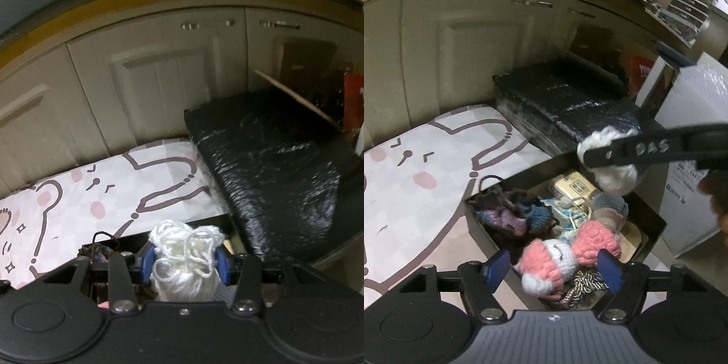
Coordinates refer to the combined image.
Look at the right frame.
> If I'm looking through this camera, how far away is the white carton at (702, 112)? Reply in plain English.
Somewhere near 12.9 in.
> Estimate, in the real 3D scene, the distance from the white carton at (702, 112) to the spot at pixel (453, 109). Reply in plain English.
~21.4 in
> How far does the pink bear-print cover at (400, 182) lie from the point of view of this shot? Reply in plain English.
The depth is 11.1 in.
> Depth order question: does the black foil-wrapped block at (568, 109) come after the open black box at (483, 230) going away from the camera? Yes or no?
Yes.
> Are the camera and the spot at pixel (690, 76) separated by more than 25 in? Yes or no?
No.
